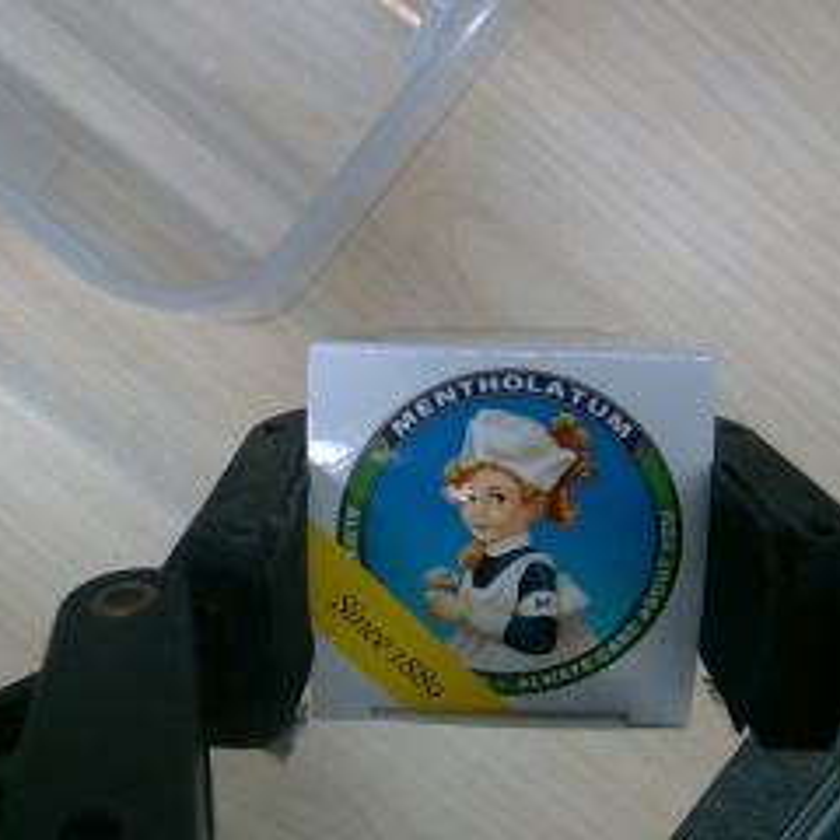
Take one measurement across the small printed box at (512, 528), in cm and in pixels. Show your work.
Real span ≈ 4.5 cm
Endpoints: (313, 528), (705, 528)
Span in the image = 705 − 313 = 392 px
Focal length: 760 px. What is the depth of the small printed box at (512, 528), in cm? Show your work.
Depth = focal length × real span / span in the image = 760 × 4.5 / 392 = 8.7 cm
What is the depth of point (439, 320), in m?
0.276
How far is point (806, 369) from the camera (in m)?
0.292
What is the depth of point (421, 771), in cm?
28.0
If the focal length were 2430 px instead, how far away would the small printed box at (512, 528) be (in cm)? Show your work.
Depth = focal length × real span / span in the image = 2430 × 4.5 / 392 = 27.9 cm
